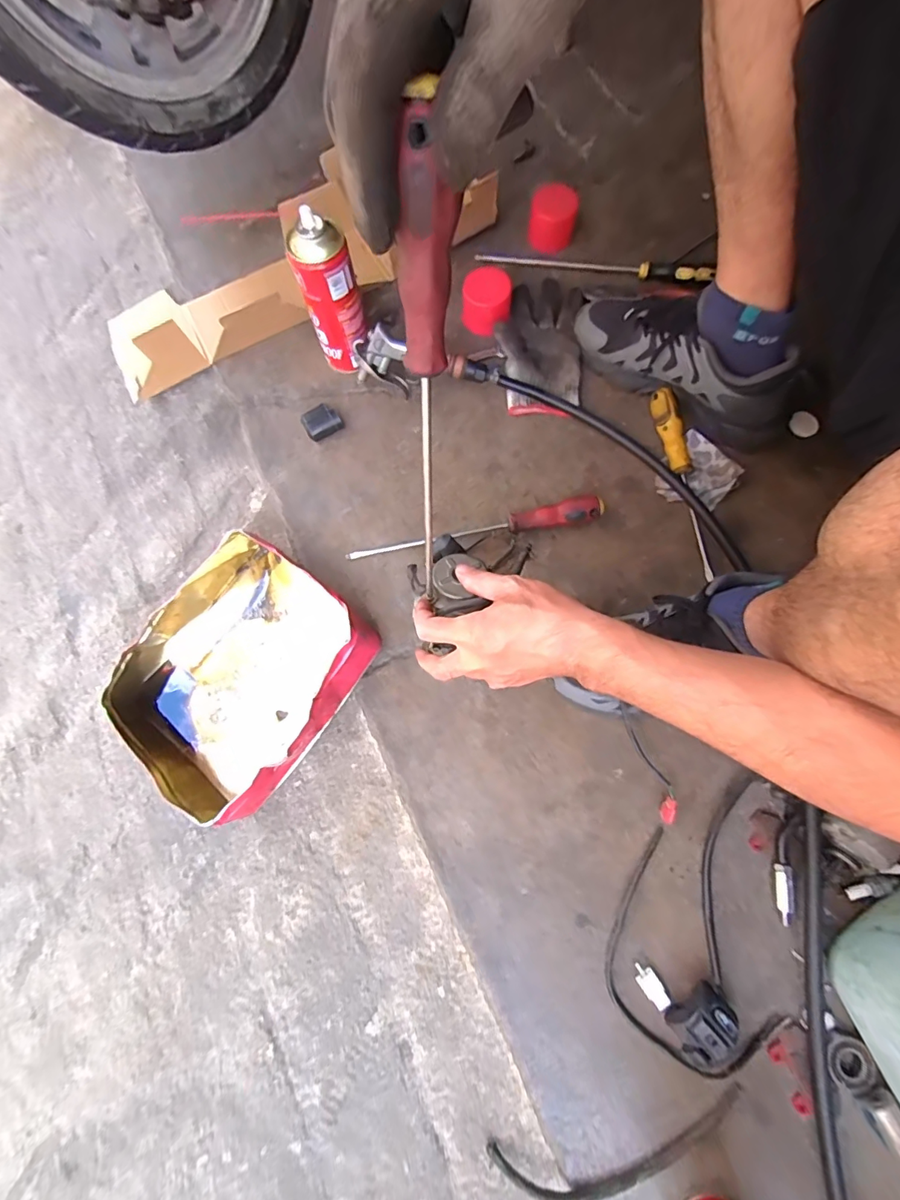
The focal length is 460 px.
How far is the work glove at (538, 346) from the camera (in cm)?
61.8
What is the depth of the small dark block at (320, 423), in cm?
60.0
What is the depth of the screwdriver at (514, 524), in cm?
54.9
